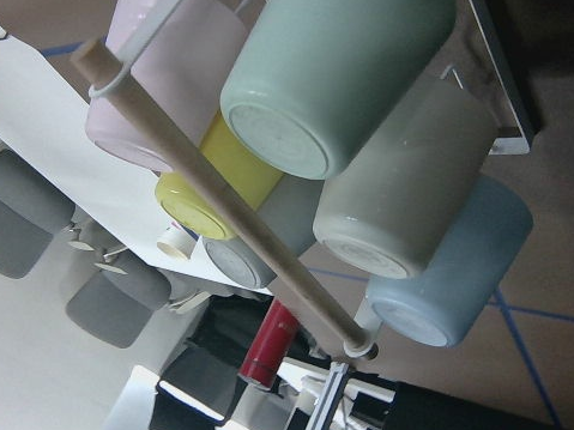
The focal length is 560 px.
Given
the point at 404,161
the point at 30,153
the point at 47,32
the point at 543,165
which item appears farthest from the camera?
the point at 30,153

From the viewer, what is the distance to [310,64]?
19.3 centimetres

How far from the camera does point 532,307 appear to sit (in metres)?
0.58

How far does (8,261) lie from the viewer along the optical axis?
233.9 cm

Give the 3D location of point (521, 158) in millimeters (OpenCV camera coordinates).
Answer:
(168, -40, 403)

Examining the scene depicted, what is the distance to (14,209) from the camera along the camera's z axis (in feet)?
7.68

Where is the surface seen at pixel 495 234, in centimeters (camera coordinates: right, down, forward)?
(10.9, 1.0, 29.6)

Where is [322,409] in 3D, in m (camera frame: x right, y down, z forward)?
(0.066, 0.360, 1.047)

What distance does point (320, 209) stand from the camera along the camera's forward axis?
26.9 centimetres

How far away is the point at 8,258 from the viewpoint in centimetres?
233.9

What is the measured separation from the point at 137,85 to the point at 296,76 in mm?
67

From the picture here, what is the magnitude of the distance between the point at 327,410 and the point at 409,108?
890mm

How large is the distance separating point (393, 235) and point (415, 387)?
93.9 centimetres

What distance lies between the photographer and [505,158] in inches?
16.15

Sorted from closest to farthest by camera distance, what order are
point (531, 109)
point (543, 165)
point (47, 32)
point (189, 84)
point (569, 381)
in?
point (189, 84), point (531, 109), point (543, 165), point (47, 32), point (569, 381)

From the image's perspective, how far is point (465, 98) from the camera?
0.26m

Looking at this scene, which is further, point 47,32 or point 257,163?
point 47,32

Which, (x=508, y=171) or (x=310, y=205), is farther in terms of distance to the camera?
(x=508, y=171)

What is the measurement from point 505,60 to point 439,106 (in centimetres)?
11.0

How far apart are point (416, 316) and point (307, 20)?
16.7 cm

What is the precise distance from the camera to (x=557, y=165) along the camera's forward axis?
15.48 inches

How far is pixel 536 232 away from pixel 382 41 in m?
0.33

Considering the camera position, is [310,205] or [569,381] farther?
[569,381]
